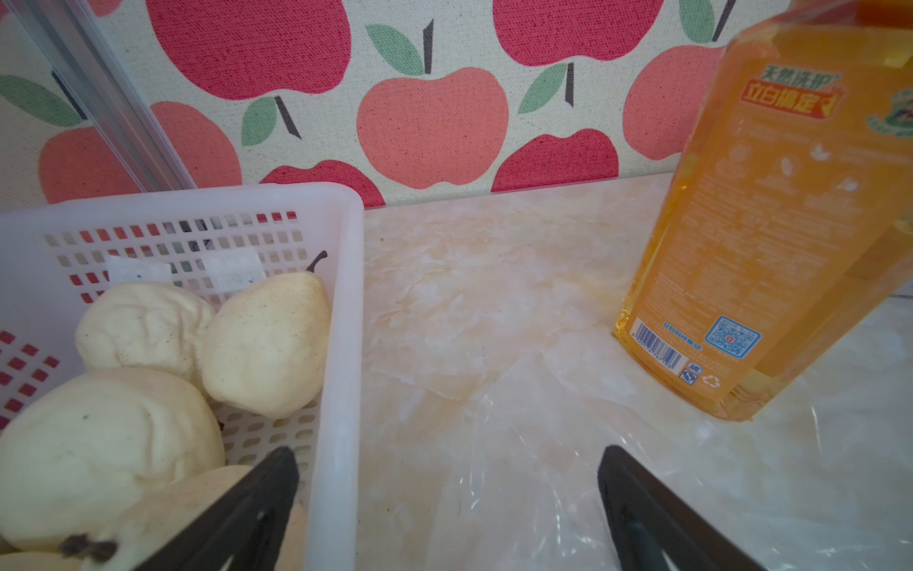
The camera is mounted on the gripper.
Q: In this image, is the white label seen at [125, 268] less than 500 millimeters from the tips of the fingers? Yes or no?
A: Yes.
